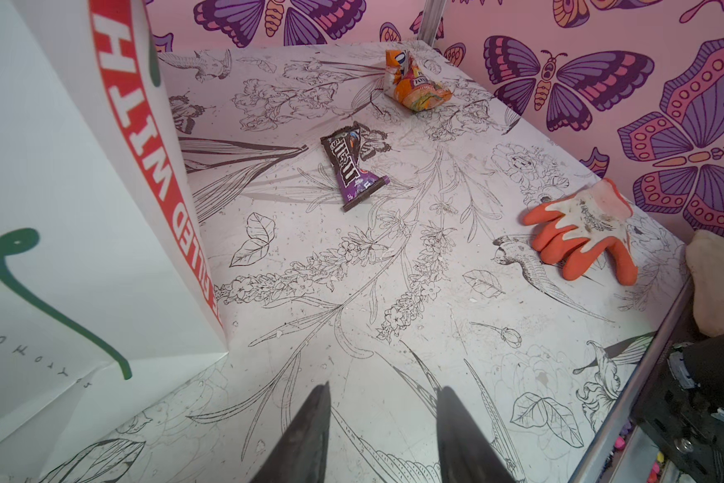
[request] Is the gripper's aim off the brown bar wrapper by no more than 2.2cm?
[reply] no
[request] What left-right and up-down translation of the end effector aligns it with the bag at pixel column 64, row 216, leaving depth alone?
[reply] 11.6cm to the left; 5.1cm up
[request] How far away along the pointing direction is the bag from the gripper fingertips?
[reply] 3.2cm
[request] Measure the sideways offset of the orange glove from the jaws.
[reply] 27.1cm to the right
